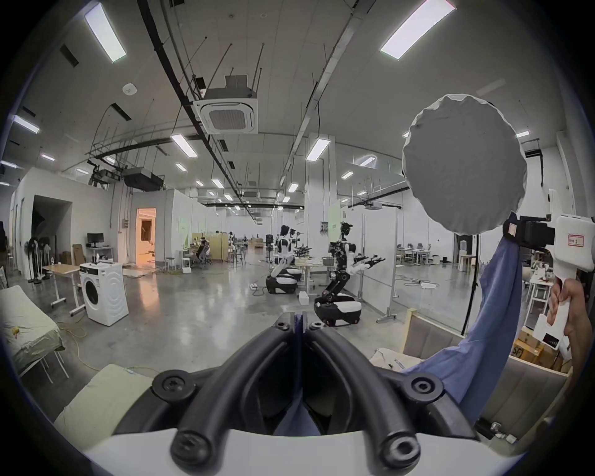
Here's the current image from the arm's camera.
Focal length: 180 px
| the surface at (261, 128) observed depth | 18.1 feet. |
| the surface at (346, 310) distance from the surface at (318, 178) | 16.5 feet. |
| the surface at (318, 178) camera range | 20.2 feet. |
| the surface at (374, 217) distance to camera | 9.8 feet. |
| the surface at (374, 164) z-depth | 22.8 feet. |
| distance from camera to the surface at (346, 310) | 7.6 feet. |
